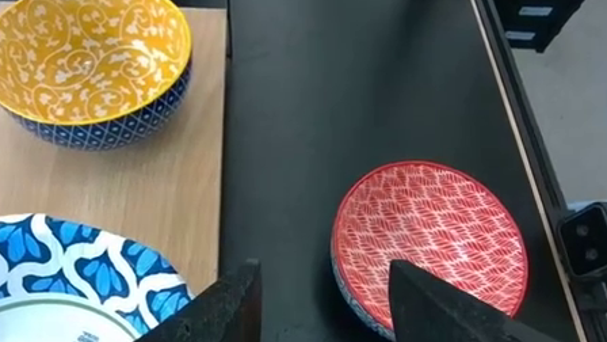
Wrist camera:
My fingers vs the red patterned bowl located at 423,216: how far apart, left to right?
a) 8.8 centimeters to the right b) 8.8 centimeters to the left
a
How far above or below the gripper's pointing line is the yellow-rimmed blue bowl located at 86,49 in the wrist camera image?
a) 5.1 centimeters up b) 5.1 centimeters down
a
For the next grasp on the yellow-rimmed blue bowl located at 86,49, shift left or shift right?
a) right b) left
b
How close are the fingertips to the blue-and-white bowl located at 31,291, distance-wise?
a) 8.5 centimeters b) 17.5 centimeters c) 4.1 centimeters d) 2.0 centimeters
b
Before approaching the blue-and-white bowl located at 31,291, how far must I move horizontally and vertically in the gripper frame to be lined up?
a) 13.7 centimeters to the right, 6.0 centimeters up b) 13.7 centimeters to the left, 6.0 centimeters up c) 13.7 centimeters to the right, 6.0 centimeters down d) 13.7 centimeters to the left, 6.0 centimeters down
d
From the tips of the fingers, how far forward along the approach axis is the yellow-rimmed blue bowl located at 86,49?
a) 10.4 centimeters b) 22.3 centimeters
b
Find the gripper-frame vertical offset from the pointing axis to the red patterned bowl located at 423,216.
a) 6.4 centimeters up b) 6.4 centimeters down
b
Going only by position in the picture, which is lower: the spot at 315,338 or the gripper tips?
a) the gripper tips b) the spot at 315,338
b
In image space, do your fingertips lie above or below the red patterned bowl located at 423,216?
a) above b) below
b
